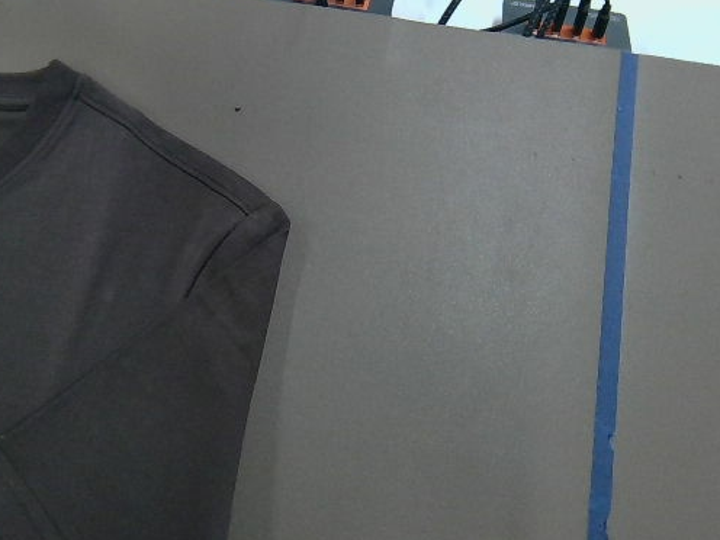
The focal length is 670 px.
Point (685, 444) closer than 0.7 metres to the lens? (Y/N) Y.
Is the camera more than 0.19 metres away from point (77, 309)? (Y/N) Y.
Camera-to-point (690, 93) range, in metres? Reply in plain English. About 0.396 metres.
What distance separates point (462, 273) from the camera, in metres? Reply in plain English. 0.351 metres, roughly.
